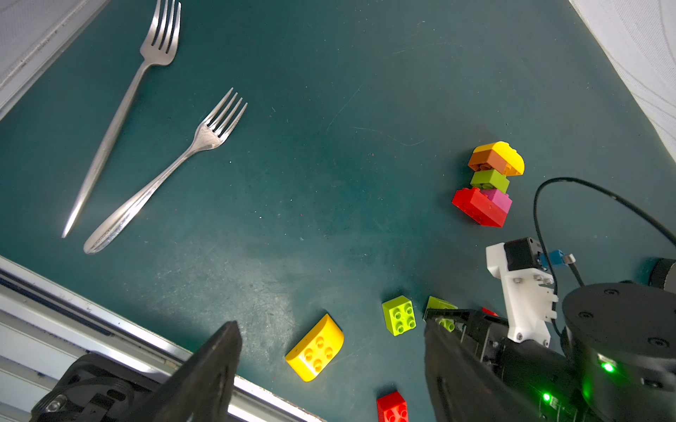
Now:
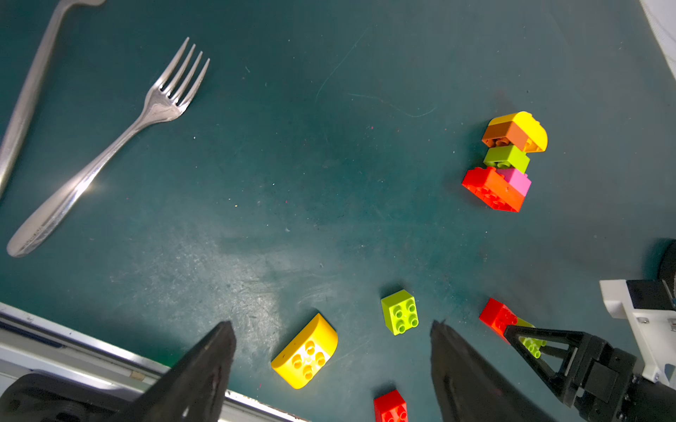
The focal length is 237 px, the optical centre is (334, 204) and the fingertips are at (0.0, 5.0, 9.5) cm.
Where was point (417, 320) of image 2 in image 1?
[414, 322]
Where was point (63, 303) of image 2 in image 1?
[119, 295]
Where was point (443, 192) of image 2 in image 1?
[436, 209]
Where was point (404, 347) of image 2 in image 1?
[403, 348]
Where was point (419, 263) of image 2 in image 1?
[415, 272]
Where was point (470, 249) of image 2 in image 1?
[461, 260]
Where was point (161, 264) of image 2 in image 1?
[198, 264]
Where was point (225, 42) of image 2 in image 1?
[259, 89]
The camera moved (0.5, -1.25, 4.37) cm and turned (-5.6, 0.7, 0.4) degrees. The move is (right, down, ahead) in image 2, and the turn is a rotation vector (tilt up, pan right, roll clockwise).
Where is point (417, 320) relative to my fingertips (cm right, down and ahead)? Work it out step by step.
Same point in image 1: (414, 322)
Lens distortion: small
Corrected for the turn = (414, 322) rotated by (5.6, -0.7, -0.4) degrees = (408, 293)
Parallax in y = 293 - 320 = -27 px
Pixels from centre = 293 - 204 = 89 px
Depth = (focal length * move down - pixels from centre * move ahead) / parallax = (237 * (-1.25) - 89 * 4.37) / (-27) = (-296.25 - 388.93) / (-27) = -685.18 / (-27) = 25.4 cm
Right of the camera: about 8.8 cm
Down from the camera: about 11.6 cm
From the fingertips = (right, down, depth) - fingertips = (8.8, 11.6, 25.4) - (0.0, 5.0, 9.5) = (8.8, 6.6, 15.9) cm
Would the fingertips close on that exact spot? no
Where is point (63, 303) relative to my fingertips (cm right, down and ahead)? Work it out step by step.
Same point in image 1: (119, 295)
Lens distortion: small
Corrected for the turn = (119, 295) rotated by (5.6, -0.7, -0.4) degrees = (121, 272)
Parallax in x = 121 - 63 = 58 px
Pixels from centre = 121 - 334 = -213 px
Depth = (focal length * move right - pixels from centre * move ahead) / parallax = (237 * 0.5 - (-213) * 4.37) / 58 = (118.5 - (-930.81)) / 58 = 1049.31 / 58 = 18.1 cm
Right of the camera: about -20.8 cm
Down from the camera: about 7.2 cm
From the fingertips = (right, down, depth) - fingertips = (-20.8, 7.2, 18.1) - (0.0, 5.0, 9.5) = (-20.8, 2.2, 8.6) cm
Would the fingertips close on that exact spot? no
